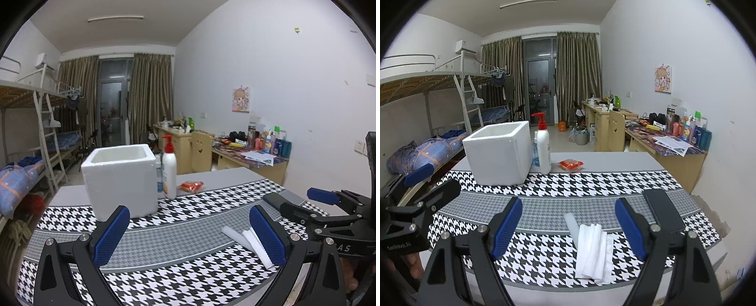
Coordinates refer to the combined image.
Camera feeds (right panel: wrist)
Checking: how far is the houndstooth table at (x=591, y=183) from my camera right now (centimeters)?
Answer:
43.2cm.
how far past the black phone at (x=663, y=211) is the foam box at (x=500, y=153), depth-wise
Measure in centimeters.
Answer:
7.2cm.
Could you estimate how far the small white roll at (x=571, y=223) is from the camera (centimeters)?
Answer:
28.8cm.
